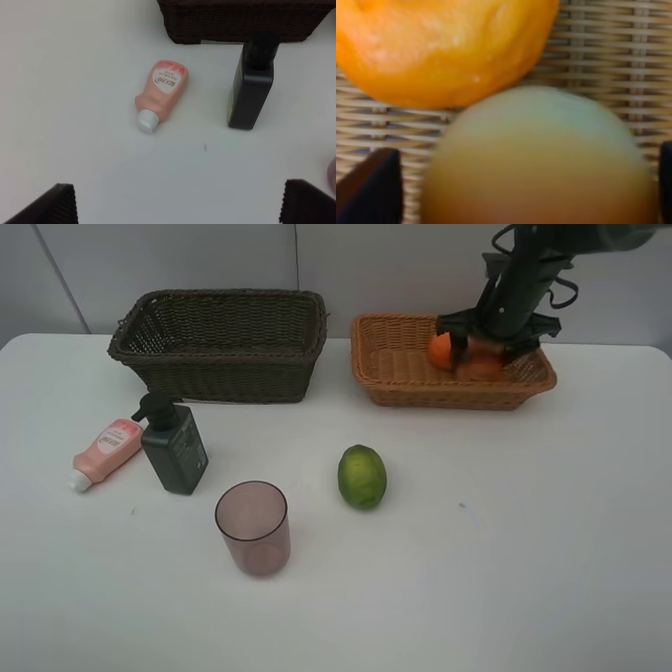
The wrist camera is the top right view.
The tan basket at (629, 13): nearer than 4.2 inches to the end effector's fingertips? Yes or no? yes
